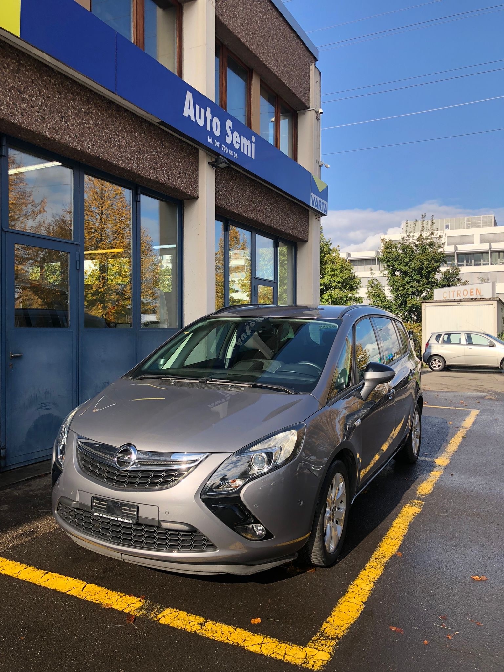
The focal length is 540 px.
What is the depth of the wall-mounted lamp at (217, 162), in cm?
889.1
